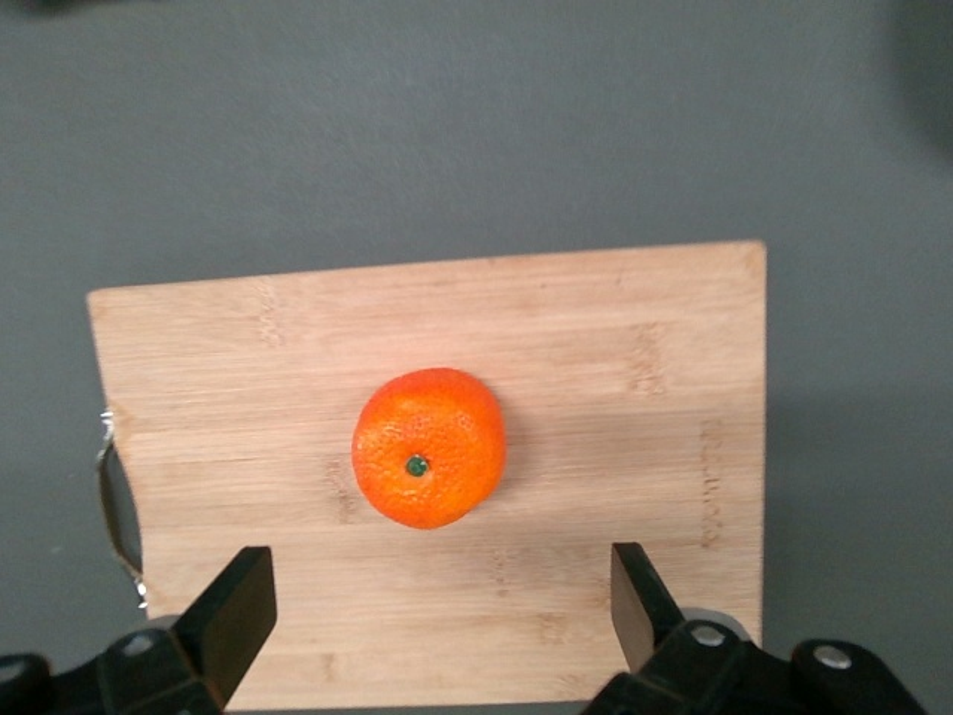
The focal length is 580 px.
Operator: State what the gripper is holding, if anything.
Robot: Nothing; its jaws are open and empty.
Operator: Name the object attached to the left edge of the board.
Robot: A metal handle
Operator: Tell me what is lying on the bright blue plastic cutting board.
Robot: The board is light brown wood, not blue plastic; an orange fruit is on it.
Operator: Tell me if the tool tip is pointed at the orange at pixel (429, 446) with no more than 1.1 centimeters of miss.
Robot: No
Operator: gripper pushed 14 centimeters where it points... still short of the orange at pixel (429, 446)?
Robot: No
